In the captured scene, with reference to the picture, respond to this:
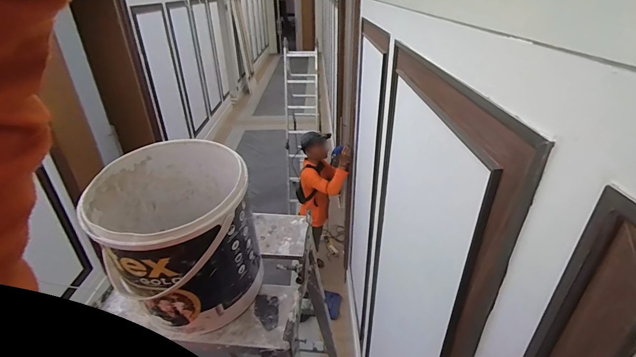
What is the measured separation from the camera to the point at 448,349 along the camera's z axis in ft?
2.475

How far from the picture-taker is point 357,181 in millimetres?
2786

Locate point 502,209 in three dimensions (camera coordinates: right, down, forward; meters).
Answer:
(0.299, 0.051, 0.540)

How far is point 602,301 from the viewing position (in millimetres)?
357

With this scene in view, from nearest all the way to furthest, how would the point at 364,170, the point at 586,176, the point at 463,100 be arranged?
the point at 586,176
the point at 463,100
the point at 364,170

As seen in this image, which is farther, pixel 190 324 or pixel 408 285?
pixel 408 285

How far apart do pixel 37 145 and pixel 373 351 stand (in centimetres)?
213.1

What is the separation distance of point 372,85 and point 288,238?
1.937 meters

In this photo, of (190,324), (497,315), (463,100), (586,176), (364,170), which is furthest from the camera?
(364,170)

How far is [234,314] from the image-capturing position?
0.444 metres

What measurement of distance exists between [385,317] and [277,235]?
170.8 centimetres

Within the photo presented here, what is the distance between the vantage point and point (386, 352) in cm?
191.2

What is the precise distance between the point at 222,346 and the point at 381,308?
177.2 cm

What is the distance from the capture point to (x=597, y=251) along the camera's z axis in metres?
0.355

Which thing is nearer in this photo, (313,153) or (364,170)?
(364,170)

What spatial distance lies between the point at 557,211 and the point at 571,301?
106 mm

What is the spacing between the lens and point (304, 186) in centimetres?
281.8

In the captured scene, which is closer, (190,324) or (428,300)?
(190,324)

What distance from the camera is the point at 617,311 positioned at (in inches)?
13.36

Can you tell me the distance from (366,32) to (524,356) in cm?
208.6

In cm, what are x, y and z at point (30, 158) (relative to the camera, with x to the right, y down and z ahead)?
(-14.6, -1.0, 16.9)

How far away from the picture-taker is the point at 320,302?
2.587ft

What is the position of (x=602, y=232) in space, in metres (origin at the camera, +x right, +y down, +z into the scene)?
(0.296, 0.056, 0.347)
